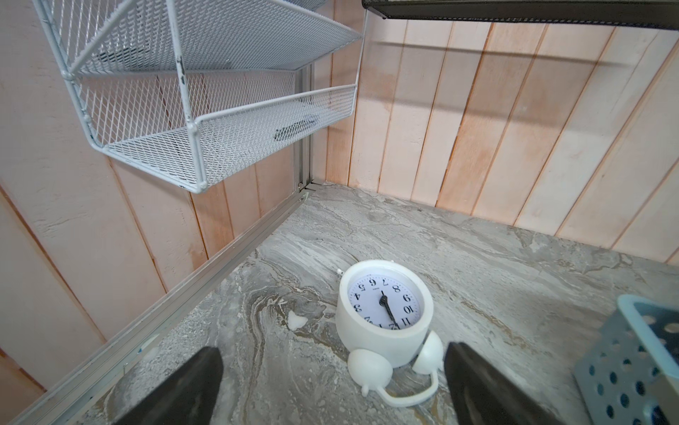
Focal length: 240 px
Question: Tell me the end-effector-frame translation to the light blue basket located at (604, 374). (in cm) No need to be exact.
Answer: 20 centimeters to the right / 9 centimeters down / 5 centimeters forward.

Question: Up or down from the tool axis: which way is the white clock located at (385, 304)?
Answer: Down.

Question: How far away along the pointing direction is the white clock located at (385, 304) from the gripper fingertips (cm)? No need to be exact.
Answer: ~10 centimeters.

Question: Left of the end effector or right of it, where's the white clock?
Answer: Right.

